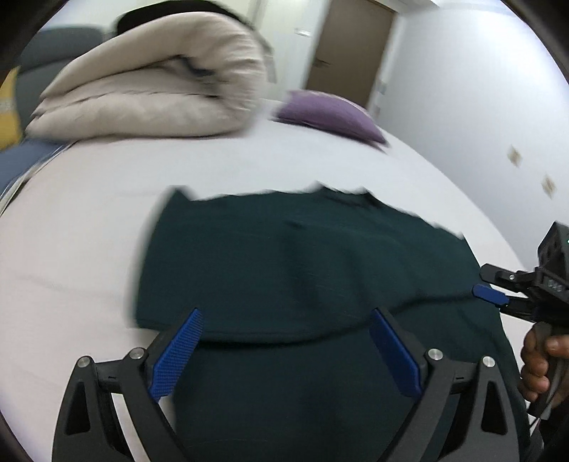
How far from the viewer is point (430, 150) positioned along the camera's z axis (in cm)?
146.3

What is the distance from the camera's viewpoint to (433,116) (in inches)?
53.36

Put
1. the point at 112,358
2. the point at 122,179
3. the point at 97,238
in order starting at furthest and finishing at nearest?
1. the point at 122,179
2. the point at 97,238
3. the point at 112,358

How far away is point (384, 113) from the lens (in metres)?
2.028

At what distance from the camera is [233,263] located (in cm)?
19.8

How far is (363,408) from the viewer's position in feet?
0.411

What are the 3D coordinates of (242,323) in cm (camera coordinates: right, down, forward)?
(-3.3, 6.0, 15.9)

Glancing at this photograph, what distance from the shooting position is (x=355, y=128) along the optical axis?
65.4 cm

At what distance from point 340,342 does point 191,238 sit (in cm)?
17.0

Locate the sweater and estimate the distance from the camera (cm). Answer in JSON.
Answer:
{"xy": [302, 255], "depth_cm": 22.4}

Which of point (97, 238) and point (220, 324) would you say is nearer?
point (220, 324)

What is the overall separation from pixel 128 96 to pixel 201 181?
1.283ft

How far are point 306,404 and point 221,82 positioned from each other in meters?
0.577

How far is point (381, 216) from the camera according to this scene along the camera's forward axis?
0.333m

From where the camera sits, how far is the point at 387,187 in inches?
17.41

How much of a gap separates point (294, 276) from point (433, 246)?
0.259 m

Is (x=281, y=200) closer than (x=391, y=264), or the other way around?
(x=391, y=264)

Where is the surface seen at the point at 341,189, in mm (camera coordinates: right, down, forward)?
(102, -103, 379)
